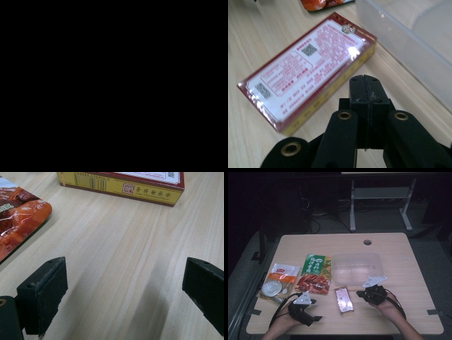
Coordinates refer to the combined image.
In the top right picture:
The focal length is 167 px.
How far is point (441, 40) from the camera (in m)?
0.18
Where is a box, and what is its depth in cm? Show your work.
Location: (306, 66)
Opposite edges: (261, 112), (357, 26)
Apparent size = sqrt((357 - 261)**2 + (112 - 26)**2) = 129 px
True size ~ 11.7 cm
Distance from the camera = focal length * true size / apparent size = 167 * 11.7 / 129 = 15.1 cm
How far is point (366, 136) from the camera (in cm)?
7.9
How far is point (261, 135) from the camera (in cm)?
14.4
